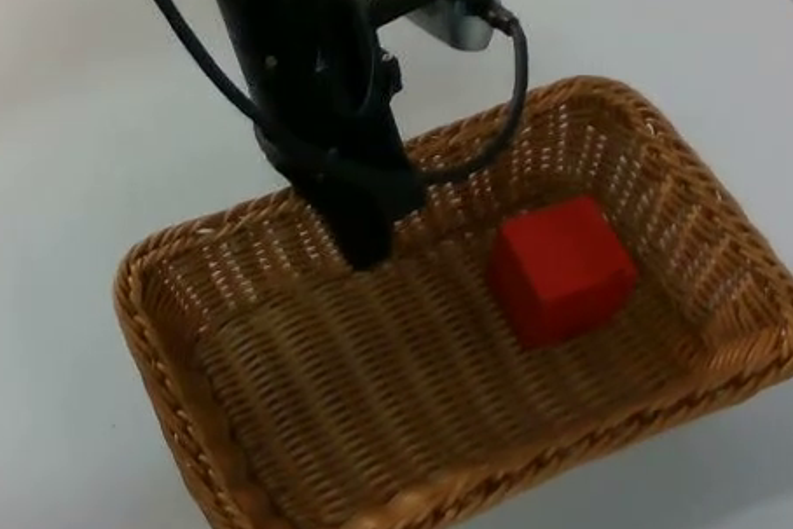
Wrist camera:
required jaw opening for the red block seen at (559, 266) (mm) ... 67
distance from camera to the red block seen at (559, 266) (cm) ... 50.4
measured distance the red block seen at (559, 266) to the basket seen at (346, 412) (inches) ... 4.9
